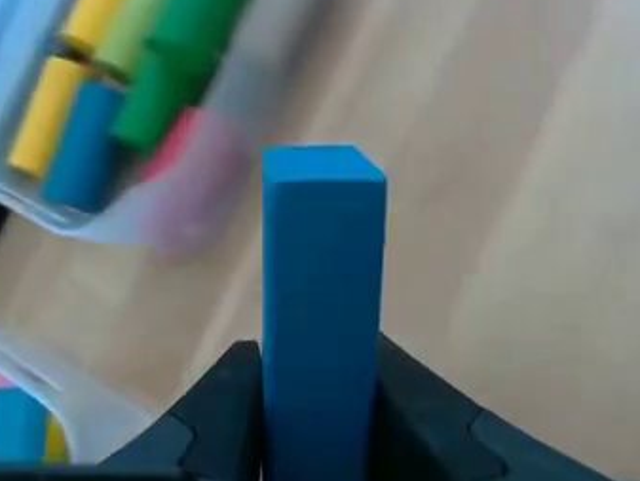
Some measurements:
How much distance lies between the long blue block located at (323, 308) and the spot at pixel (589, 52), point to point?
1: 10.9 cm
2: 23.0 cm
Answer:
2
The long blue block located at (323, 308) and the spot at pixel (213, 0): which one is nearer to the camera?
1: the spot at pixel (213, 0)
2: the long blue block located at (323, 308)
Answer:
2
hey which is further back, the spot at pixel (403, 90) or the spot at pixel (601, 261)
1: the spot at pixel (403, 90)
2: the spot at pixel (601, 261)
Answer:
1
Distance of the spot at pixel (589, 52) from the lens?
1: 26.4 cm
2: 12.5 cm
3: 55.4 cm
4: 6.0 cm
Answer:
1
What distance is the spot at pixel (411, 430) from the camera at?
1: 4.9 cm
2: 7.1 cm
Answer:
2
